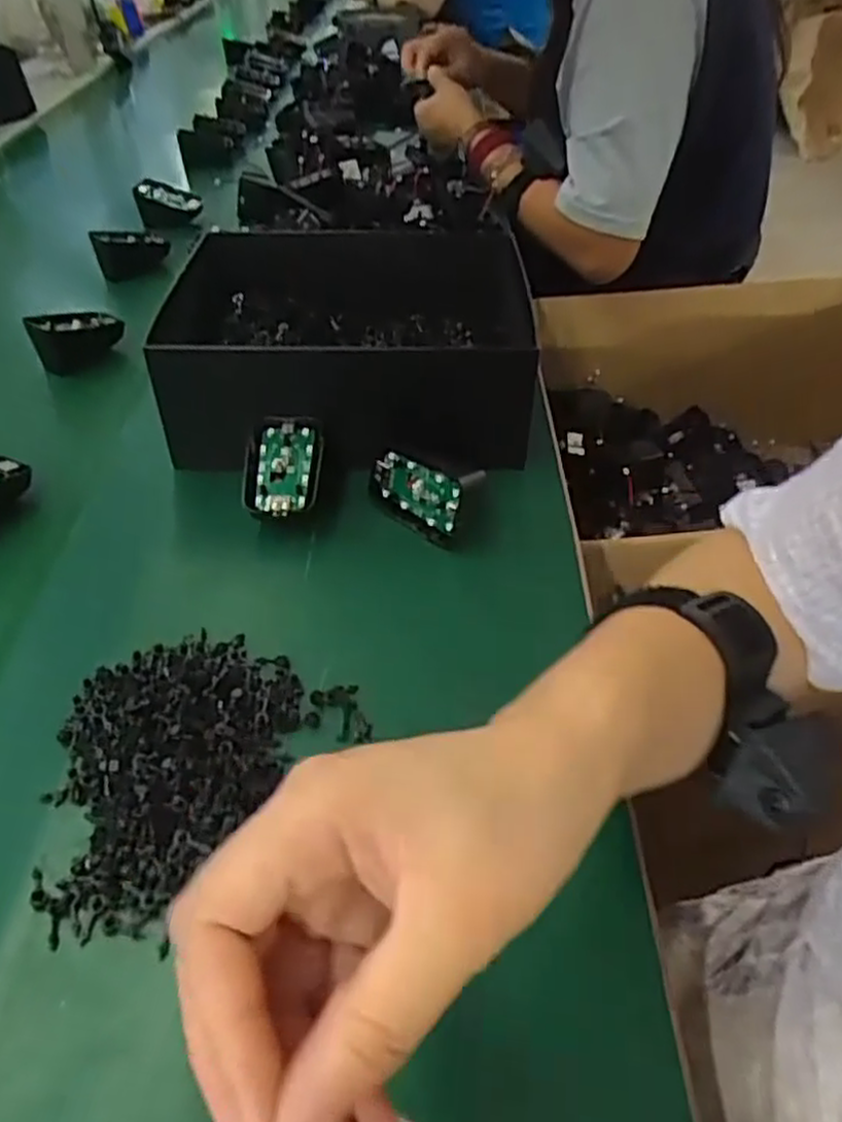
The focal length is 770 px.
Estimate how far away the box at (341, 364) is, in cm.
53.6
